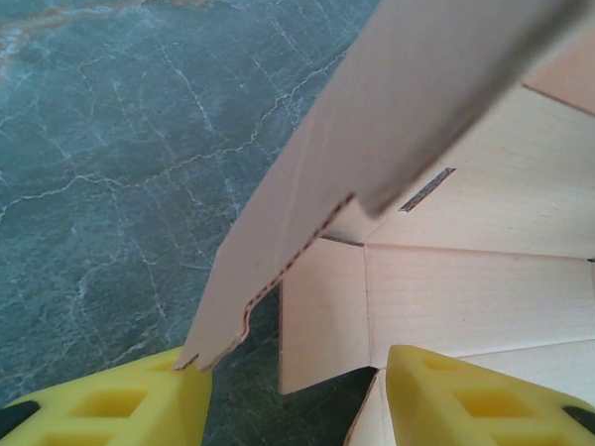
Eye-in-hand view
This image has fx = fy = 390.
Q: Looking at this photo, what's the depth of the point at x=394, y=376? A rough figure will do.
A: 3 inches.
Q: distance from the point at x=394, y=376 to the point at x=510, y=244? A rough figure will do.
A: 3 inches.
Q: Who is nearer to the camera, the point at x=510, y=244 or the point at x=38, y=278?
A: The point at x=38, y=278.
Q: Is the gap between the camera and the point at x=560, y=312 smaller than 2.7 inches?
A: No.
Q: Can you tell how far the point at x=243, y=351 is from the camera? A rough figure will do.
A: 4 inches.
